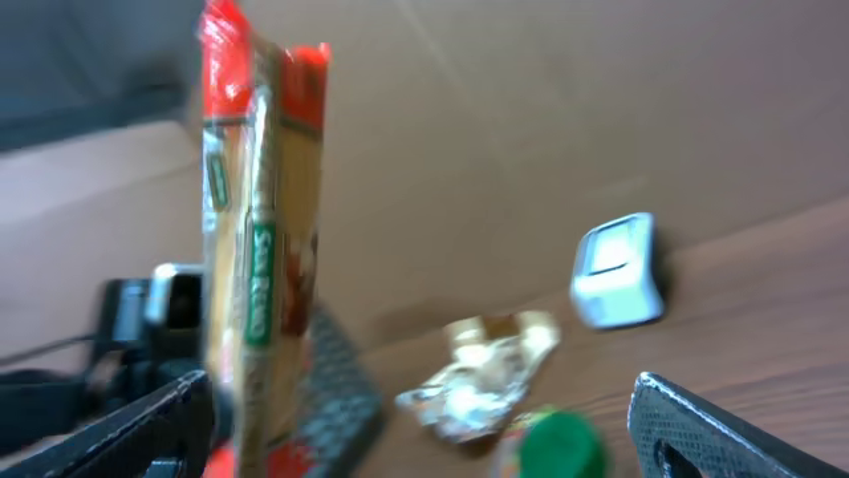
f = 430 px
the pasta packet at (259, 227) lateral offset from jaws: 8.6 cm to the left
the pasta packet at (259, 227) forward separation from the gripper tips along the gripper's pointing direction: 13.5 cm
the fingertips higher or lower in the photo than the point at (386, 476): higher
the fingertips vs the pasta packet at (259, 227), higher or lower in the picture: lower
